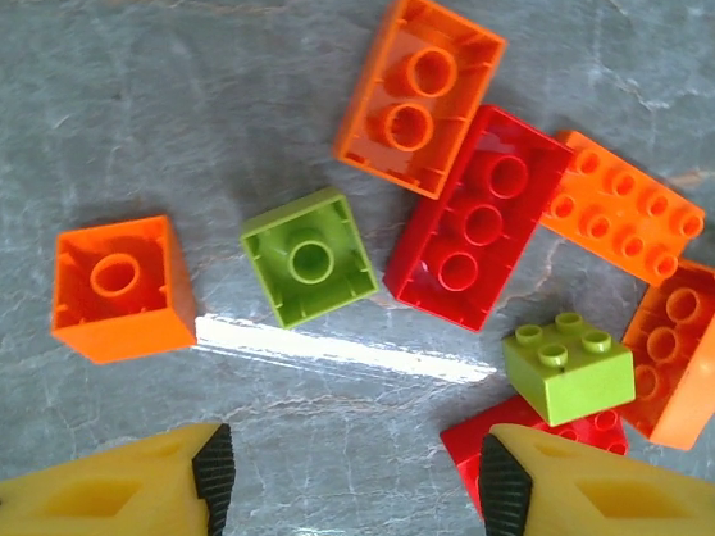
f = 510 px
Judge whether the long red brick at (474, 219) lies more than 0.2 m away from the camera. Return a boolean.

False

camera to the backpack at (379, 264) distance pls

This image doesn't seem to have a backpack in it.

